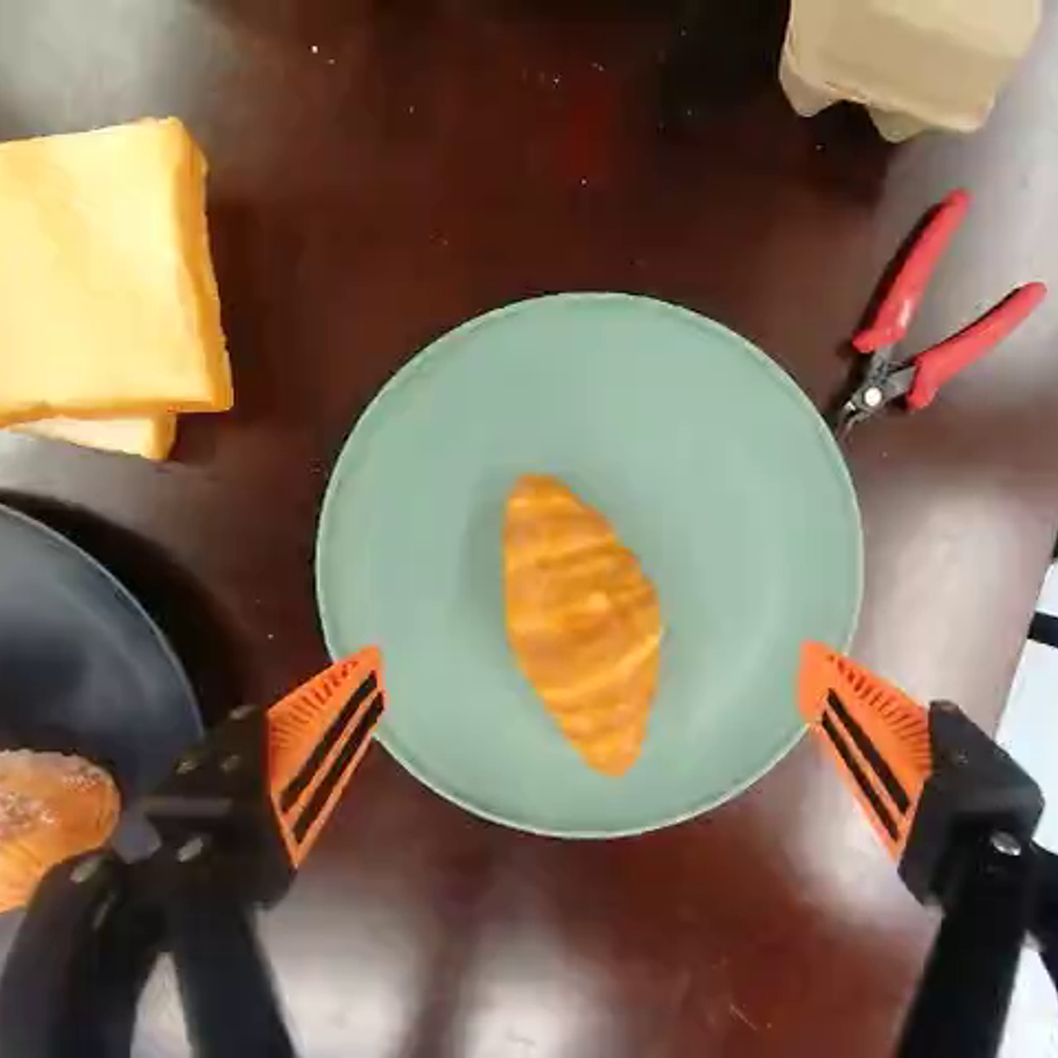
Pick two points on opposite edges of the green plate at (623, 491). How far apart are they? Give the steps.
Actual span ≈ 26.0 cm
Edges: (461, 803), (712, 322)
Span in pixels = sqrt((712 - 461)^2 + (803 - 322)^2) = 543 px
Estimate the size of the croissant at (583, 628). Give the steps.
Actual span ≈ 12.7 cm
Edges: (574, 495), (594, 768)
Span in pixels = sqrt((594 - 574)^2 + (768 - 495)^2) = 274 px
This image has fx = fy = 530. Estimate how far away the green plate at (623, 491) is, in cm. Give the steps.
Distance from the camera = focal length * actual span / span in pixels = 530 * 26.0 / 543 = 25.4 cm
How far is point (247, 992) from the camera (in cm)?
8.2
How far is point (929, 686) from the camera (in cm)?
28.6
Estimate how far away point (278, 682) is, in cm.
26.3
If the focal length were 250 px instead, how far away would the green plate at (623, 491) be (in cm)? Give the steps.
Distance from the camera = focal length * actual span / span in pixels = 250 * 26.0 / 543 = 12.0 cm
